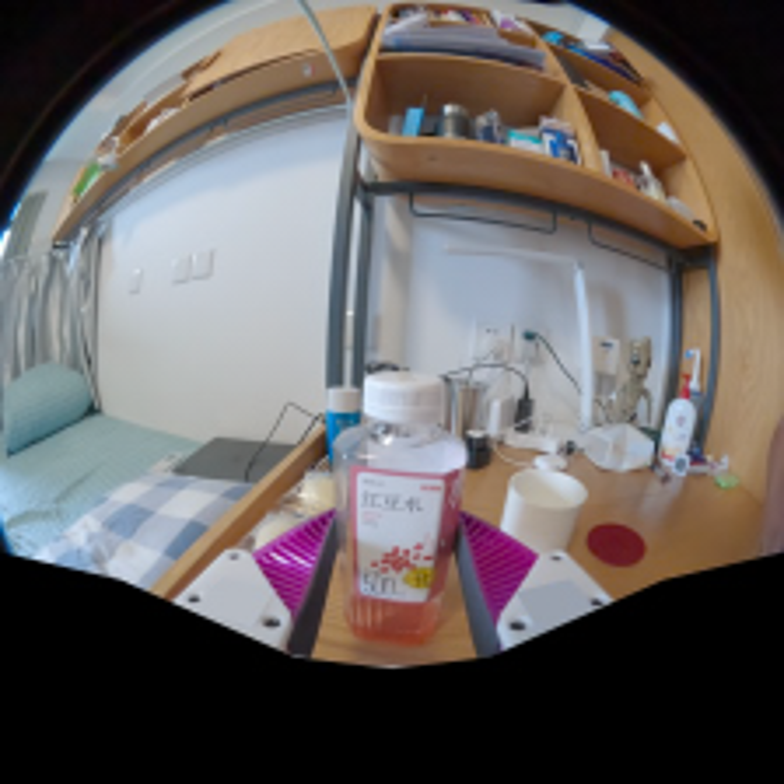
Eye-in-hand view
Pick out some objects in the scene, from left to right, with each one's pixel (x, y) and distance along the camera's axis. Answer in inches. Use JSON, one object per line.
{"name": "gray laptop", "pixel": [225, 456], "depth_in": 24.6}
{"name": "blue bottle", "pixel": [341, 404], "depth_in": 16.0}
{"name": "metal cup", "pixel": [463, 397], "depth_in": 20.6}
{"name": "white cup", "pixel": [540, 509], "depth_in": 8.3}
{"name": "red round coaster", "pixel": [617, 544], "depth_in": 9.6}

